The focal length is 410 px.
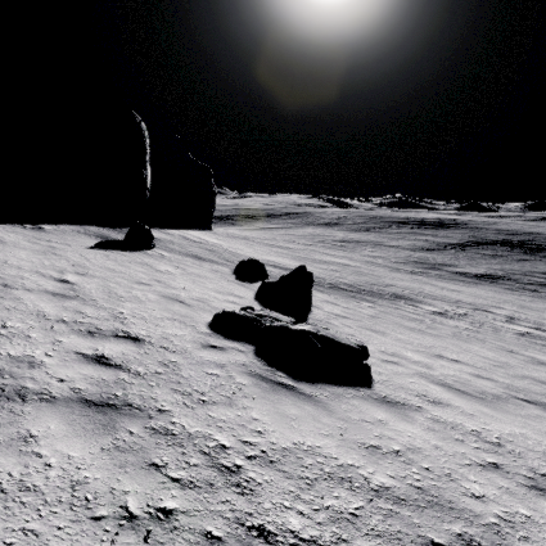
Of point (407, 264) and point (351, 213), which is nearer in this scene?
point (407, 264)

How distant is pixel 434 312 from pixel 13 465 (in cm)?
1885

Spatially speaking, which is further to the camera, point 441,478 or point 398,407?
point 398,407

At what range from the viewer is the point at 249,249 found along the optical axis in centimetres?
2790

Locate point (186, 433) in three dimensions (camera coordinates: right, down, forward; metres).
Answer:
(-0.84, 1.56, 3.85)

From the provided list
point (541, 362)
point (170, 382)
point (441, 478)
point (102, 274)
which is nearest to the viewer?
point (441, 478)

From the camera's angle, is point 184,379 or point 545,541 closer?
point 545,541

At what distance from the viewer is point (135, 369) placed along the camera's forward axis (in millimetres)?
4973

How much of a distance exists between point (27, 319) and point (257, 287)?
937cm

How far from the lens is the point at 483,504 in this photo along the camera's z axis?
415cm

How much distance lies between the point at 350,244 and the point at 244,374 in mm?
39615

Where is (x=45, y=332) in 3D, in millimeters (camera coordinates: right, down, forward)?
(-3159, 828, 5376)

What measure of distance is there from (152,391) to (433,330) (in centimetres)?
1257

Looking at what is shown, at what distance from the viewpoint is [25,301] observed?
21.0 ft

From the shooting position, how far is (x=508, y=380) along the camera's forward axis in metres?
9.98

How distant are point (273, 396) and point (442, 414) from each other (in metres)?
2.91

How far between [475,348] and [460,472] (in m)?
9.58

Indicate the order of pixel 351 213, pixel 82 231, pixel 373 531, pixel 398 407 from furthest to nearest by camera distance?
pixel 351 213 > pixel 82 231 > pixel 398 407 > pixel 373 531

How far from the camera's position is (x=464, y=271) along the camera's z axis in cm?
3515

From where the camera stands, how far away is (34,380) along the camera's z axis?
4016 millimetres

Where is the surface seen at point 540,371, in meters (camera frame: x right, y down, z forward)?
(7.26, 2.75, 12.08)

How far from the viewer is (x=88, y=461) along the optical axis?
120 inches

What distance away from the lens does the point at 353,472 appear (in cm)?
403
